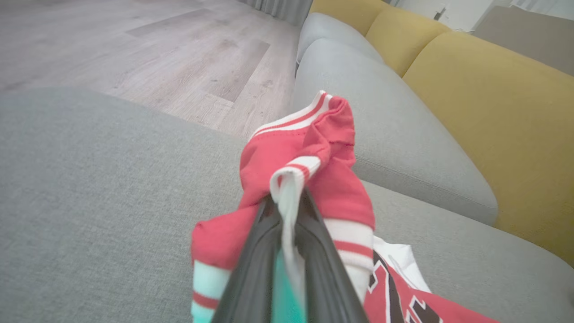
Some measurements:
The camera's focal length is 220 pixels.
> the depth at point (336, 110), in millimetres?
112
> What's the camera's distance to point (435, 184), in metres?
0.502
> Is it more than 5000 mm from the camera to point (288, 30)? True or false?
False.
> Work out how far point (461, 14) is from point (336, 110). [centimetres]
209.4
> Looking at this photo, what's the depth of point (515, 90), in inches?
26.3
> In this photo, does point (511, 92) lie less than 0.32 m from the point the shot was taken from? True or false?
False.
